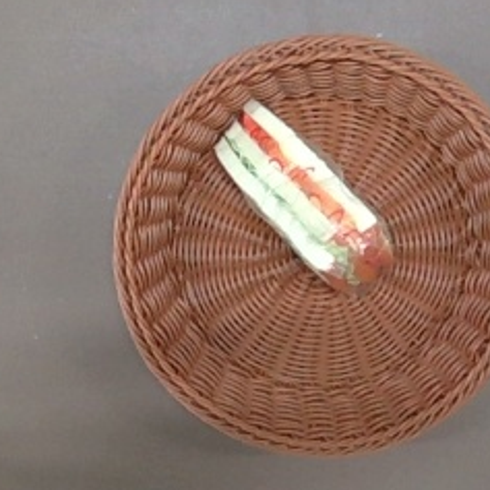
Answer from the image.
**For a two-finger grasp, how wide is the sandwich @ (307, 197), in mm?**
roughly 51 mm

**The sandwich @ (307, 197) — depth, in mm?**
Close to 497 mm.

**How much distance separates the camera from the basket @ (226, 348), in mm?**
Depth: 613 mm.

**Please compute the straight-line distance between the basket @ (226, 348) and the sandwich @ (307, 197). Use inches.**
Just about 6.4 in.

